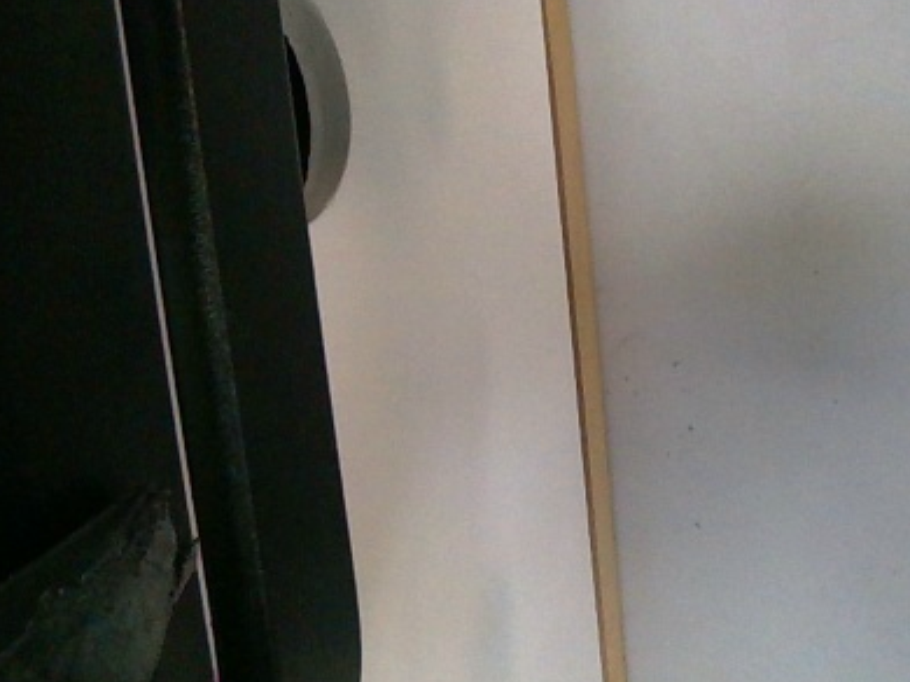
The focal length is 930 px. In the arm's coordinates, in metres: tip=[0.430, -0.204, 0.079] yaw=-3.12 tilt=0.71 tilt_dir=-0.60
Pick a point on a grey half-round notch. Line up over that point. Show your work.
Grey half-round notch: pixel (316, 89)
Where the gripper would land: (834, 375)
Offset right in the image ≈ -0.052 m
Offset up in the image ≈ 0.050 m
Image right, in the arm's axes = (cos(yaw), sin(yaw)) = (cos(-3.12), sin(-3.12)) = (-1.000, -0.022)
Image up, in the arm's axes = (-sin(yaw), cos(yaw)) = (0.022, -1.000)
Move = offset right · image right + offset up · image up = -0.052 · (-1.000, -0.022) + 0.050 · (0.022, -1.000) = (0.053, -0.049) m
Goal = tip + move = (0.430, -0.204) + (0.053, -0.049) = (0.483, -0.253) m
Length of the move = √(0.053² + (-0.049)²) = 0.072 m
Lined up to begin with (within 0.02 m)? 0.072 ≥ 0.02, so no
